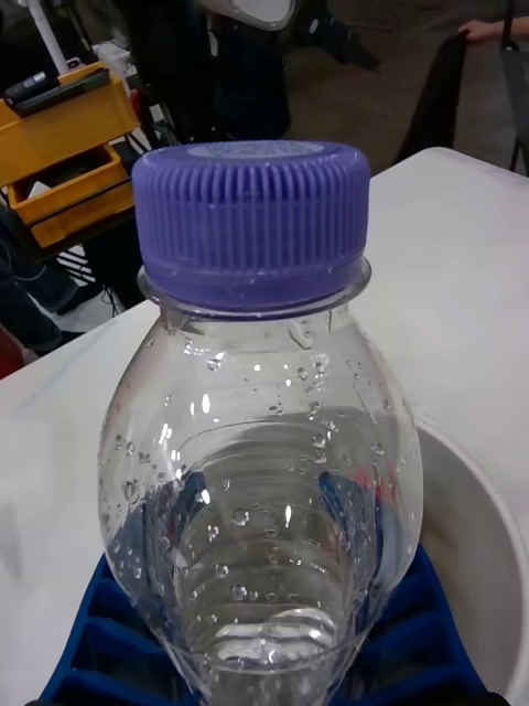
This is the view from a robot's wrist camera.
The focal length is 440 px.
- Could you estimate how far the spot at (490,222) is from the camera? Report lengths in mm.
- 742 millimetres
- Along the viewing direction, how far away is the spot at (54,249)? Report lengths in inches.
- 41.1 inches
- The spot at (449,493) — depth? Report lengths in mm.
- 283 millimetres
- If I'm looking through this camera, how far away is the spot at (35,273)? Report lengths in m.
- 1.753 metres
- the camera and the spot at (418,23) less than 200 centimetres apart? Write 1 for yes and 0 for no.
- 0
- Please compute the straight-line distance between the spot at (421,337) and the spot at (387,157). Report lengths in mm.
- 2252 millimetres
